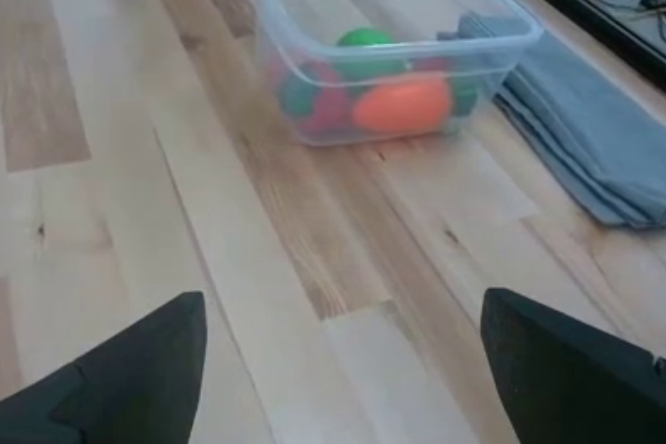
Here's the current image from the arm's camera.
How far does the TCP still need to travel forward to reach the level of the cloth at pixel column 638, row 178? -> 26.7 centimetres
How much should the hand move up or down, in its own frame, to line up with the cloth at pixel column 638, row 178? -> Down: 5.1 centimetres
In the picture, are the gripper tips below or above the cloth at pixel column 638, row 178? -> Below
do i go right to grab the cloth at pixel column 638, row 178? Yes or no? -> Yes
